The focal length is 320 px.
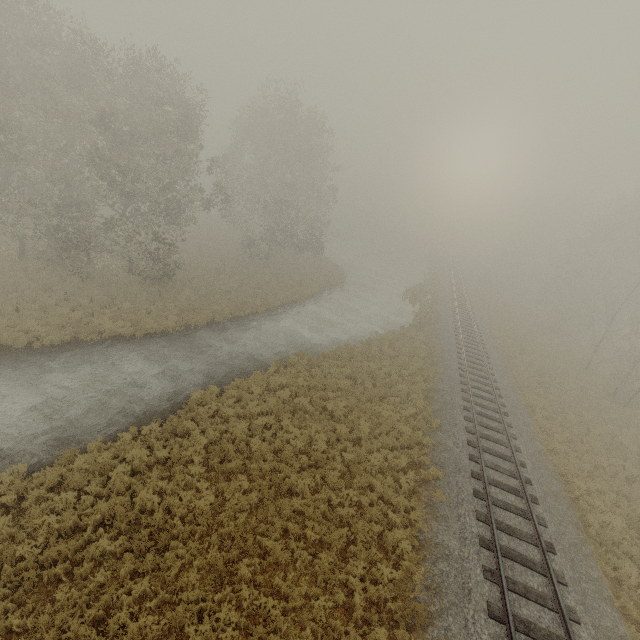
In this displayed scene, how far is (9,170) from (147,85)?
11059 millimetres

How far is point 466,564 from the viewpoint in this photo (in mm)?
9539

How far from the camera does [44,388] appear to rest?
524 inches

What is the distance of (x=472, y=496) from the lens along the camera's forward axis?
11859 mm

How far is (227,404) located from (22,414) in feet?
24.1

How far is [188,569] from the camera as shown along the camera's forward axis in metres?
8.45

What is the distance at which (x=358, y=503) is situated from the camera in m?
11.3

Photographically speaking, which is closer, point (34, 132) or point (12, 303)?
point (12, 303)

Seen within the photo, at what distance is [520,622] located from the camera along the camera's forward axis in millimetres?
8305

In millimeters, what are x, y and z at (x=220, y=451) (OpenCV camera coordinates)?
(-3627, 4793, 11664)

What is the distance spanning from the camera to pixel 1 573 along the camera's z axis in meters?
7.45

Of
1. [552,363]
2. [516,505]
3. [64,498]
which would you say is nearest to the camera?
[64,498]

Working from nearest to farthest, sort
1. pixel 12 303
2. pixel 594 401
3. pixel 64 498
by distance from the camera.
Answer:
1. pixel 64 498
2. pixel 12 303
3. pixel 594 401

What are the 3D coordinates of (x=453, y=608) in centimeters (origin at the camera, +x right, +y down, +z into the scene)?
(353, 762, 845)

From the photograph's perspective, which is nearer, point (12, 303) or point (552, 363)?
point (12, 303)

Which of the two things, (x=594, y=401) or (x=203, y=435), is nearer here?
(x=203, y=435)

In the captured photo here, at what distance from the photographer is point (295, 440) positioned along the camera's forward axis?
495 inches

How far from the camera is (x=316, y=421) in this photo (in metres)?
14.7

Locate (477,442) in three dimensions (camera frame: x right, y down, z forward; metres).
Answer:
(7.25, 5.64, 14.73)

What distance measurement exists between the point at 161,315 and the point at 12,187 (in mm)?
11885
